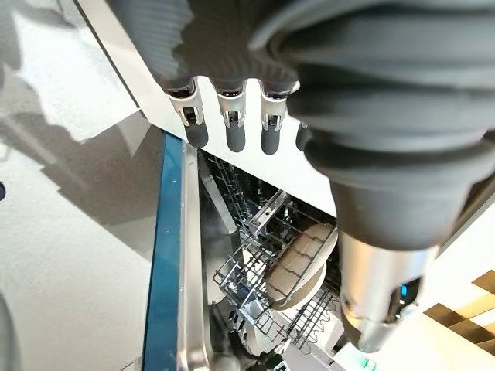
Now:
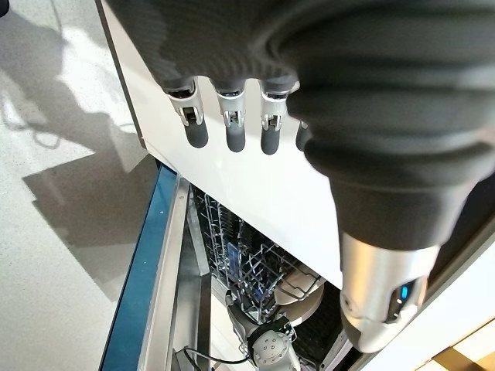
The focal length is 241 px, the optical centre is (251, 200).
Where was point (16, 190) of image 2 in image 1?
[39, 183]
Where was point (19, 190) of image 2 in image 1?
[42, 182]
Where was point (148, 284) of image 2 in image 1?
[174, 250]
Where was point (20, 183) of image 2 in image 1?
[40, 175]
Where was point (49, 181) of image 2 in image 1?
[66, 168]
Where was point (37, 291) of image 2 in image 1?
[88, 268]
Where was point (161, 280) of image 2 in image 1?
[186, 246]
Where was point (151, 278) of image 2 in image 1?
[176, 245]
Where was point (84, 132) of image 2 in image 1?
[83, 113]
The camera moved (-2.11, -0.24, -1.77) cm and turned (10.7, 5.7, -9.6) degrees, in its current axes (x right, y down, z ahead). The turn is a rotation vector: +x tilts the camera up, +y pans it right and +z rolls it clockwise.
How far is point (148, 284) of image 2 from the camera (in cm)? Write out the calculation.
In image 1: (174, 250)
Lens distortion: small
With the camera's turn undone = (174, 250) rotated by (-10.7, -5.7, 9.6) degrees = (129, 285)
Parallax in x = 129 - 148 = -19 px
Pixels from centre = 129 - 251 = -122 px
Depth = (focal length · move right - pixels from centre · move ahead) / parallax = (241 · (-2.11) - (-122) · (-1.77)) / (-19) = (-508.51 - 215.94) / (-19) = -724.45 / (-19) = 38.1 cm
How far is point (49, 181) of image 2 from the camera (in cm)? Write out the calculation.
In image 1: (66, 168)
Lens distortion: small
With the camera's turn undone = (66, 168) rotated by (-10.7, -5.7, 9.6) degrees = (34, 178)
Parallax in x = 34 - 49 = -15 px
Pixels from centre = 34 - 251 = -217 px
Depth = (focal length · move right - pixels from centre · move ahead) / parallax = (241 · (-2.11) - (-217) · (-1.77)) / (-15) = (-508.51 - 384.09) / (-15) = -892.6 / (-15) = 59.5 cm
